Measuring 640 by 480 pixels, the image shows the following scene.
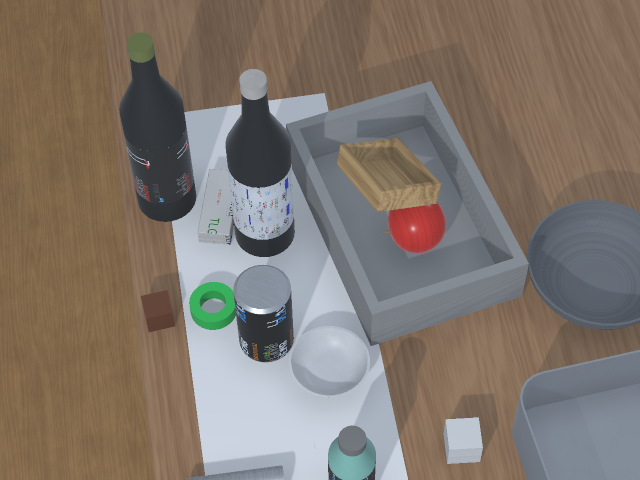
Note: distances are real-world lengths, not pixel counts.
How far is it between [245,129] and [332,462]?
38.5 cm

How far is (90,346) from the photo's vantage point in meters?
2.697

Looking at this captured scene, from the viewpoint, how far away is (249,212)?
5.613 feet

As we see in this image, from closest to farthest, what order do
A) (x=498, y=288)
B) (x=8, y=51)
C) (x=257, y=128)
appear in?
1. (x=257, y=128)
2. (x=498, y=288)
3. (x=8, y=51)

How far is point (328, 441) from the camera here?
5.409 ft

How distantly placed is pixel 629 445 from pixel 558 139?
44.7 cm

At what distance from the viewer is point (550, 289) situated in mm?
1746

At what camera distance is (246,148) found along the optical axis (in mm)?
1622

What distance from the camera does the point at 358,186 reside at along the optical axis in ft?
5.695

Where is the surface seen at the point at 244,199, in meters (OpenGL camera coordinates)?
(-0.090, 0.048, -1.692)

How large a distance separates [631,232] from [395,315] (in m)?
0.329

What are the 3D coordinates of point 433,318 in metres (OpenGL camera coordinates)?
(0.137, -0.095, -1.717)

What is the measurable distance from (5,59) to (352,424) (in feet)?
5.626

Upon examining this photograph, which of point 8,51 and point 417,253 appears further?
point 8,51

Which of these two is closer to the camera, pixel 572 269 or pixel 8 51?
pixel 572 269

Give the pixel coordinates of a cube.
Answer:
[158,311]

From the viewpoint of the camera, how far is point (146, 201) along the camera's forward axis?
179.3 cm

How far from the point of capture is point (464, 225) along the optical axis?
1.809m
